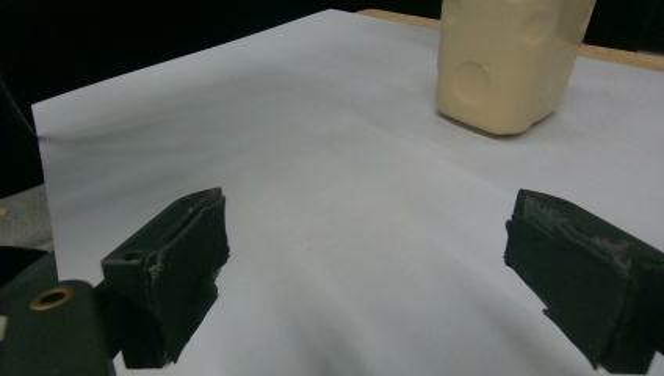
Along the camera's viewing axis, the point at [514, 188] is 22.3 centimeters out.
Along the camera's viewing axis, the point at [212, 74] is 45.6 centimeters out.
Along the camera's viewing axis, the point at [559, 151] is 24.7 centimeters out.
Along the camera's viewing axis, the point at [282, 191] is 25.0 centimeters out.
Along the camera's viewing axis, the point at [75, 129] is 37.9 centimeters out.
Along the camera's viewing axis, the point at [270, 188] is 25.4 centimeters out.
